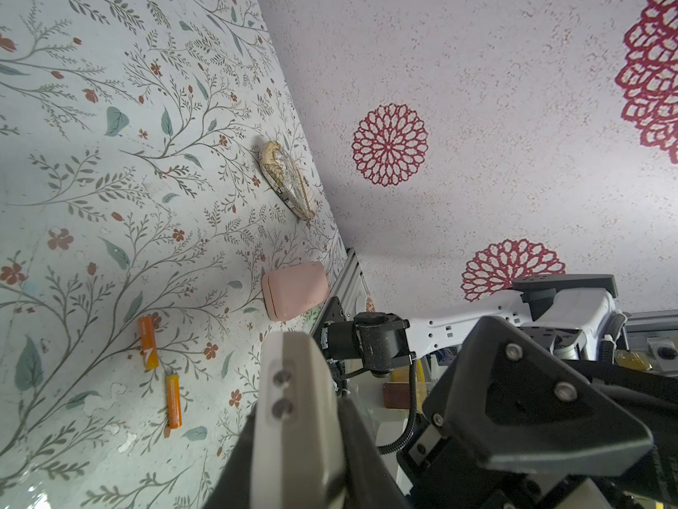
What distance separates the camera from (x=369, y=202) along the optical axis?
746mm

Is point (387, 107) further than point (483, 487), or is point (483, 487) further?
point (387, 107)

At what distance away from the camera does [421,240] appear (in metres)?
0.75

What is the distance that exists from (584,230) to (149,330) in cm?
80.3

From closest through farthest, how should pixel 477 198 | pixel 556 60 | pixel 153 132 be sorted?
pixel 153 132
pixel 556 60
pixel 477 198

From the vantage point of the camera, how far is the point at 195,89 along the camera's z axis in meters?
0.36

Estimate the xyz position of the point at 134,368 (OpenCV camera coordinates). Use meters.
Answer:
(-0.174, 0.091, 0.225)

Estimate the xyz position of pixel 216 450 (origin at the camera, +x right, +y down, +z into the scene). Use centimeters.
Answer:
(-12.7, 19.0, 28.3)

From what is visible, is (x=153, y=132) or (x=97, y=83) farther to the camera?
(x=153, y=132)

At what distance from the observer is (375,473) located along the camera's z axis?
0.06 m

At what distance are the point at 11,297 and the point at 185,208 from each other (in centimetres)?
16.6

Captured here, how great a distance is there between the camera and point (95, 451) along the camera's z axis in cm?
18.9

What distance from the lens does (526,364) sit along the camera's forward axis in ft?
0.46

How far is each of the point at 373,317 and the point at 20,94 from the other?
17.80 inches

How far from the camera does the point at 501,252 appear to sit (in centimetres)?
71.9

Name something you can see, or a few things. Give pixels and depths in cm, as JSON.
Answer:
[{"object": "worktop", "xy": [56, 198], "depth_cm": 19.4}, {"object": "batteries", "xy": [149, 342], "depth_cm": 23.4}]

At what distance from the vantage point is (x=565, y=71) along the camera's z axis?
55.7 cm

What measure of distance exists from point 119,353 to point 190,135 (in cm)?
24.3
